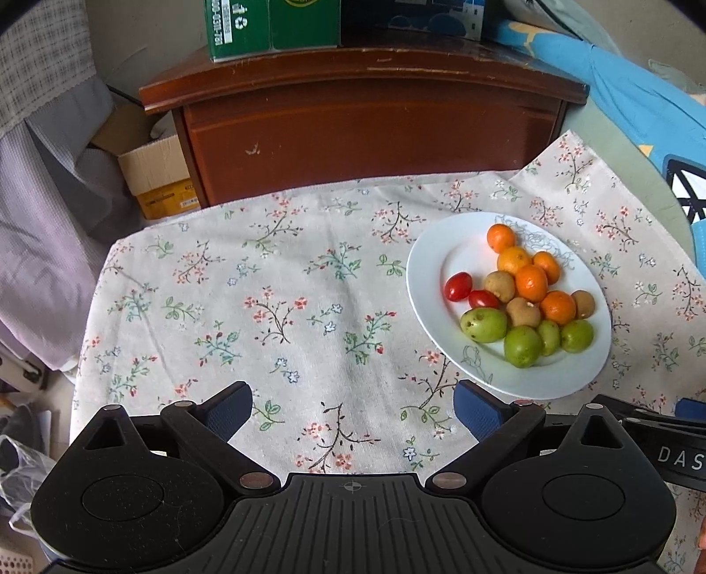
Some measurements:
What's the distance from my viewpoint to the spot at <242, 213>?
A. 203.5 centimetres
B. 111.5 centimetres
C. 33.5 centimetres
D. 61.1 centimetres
C

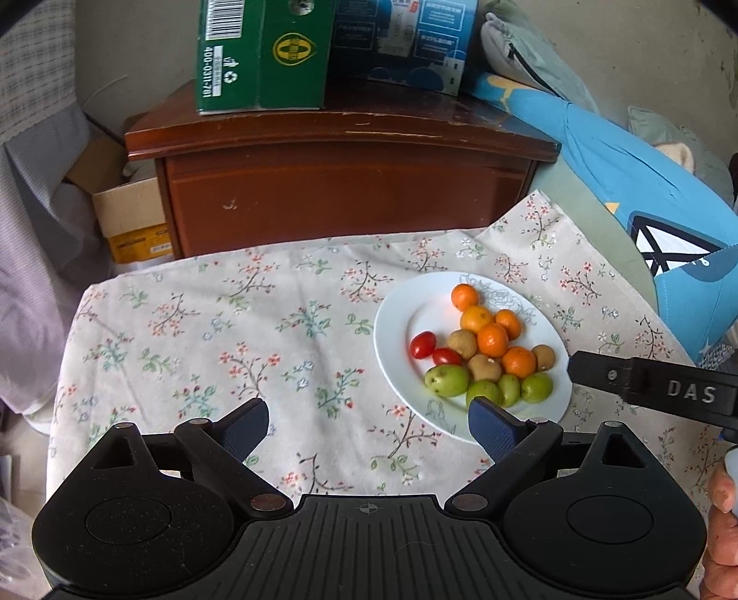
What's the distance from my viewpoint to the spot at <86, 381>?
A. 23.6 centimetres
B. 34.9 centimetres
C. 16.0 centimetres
A

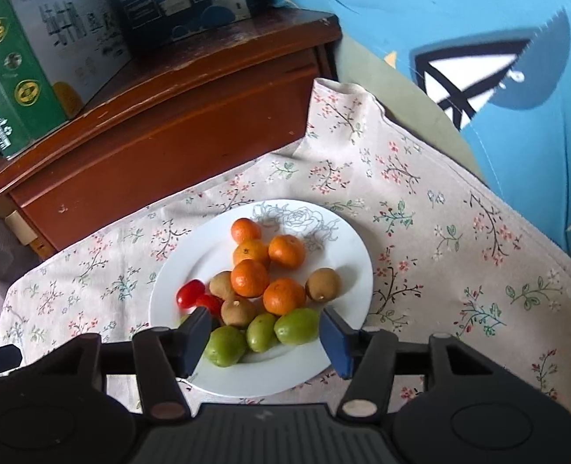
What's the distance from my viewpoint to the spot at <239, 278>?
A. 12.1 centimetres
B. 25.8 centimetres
B

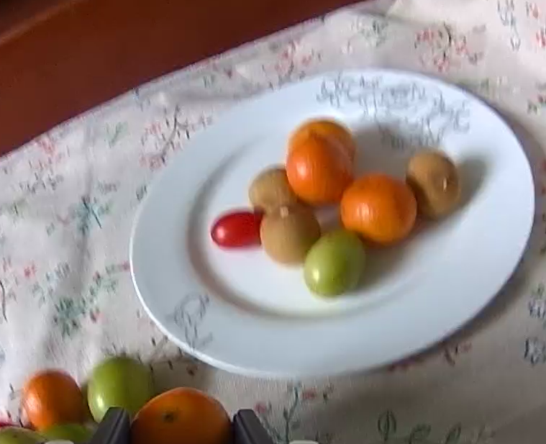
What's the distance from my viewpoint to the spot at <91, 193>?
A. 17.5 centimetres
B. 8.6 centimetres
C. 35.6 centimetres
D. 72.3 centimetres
C

